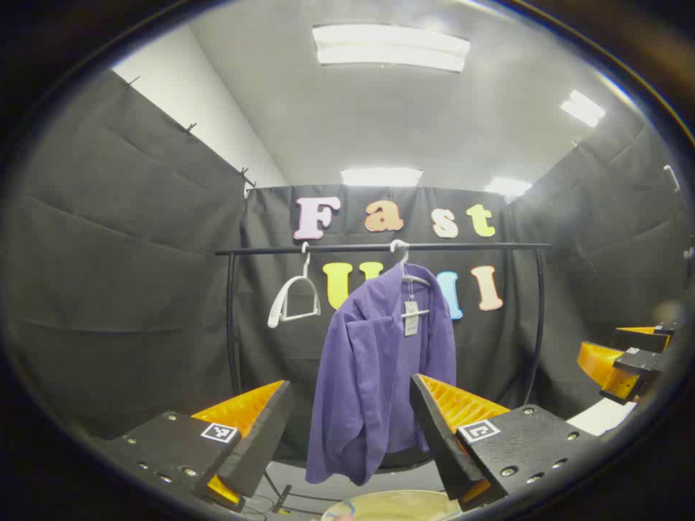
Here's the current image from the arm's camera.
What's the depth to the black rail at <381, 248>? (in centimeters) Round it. 57 cm
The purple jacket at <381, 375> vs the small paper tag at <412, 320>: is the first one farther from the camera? no
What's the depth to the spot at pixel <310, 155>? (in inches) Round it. 113 in
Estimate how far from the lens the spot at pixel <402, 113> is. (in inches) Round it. 77 in
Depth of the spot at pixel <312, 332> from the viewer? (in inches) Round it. 44 in
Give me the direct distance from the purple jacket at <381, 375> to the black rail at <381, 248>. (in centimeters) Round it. 34 cm
